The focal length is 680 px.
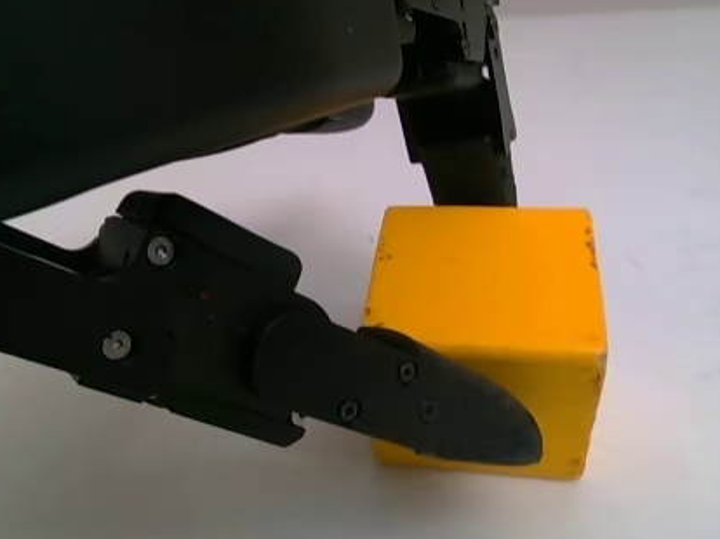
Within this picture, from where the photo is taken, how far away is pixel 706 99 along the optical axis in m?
0.315

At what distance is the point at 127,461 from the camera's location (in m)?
0.170

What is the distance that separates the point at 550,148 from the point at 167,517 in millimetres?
212

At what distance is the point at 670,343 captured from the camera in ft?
0.645

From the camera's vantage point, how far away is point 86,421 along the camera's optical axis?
0.180 metres

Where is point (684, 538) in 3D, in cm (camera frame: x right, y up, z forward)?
(7.1, -5.9, 15.3)

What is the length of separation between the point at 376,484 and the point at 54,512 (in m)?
0.076

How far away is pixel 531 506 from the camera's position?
15.9 centimetres

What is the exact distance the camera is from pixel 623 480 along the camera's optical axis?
0.536ft

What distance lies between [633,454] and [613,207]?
10.8 cm

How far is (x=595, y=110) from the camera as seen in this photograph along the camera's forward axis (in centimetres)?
31.7

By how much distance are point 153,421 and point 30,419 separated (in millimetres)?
34

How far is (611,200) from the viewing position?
0.254m

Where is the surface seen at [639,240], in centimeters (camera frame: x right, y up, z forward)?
(9.5, 1.0, 23.4)

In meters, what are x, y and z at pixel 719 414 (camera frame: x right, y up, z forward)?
(0.092, -0.037, 0.178)

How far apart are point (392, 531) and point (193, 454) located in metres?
0.053

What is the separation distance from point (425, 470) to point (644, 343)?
3.02 inches

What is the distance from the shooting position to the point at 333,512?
0.159 metres
